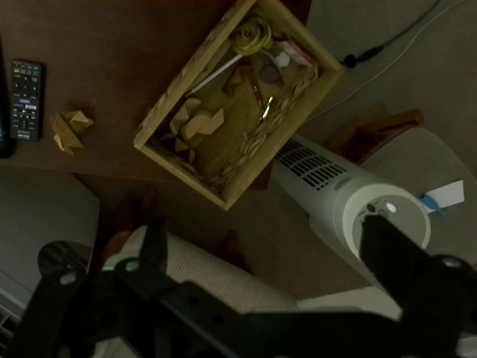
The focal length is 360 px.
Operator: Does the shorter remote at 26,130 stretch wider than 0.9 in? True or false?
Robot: true
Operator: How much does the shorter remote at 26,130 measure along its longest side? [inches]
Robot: 5.0 in end to end.
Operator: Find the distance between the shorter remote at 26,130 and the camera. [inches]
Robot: About 24.3 in from the camera.
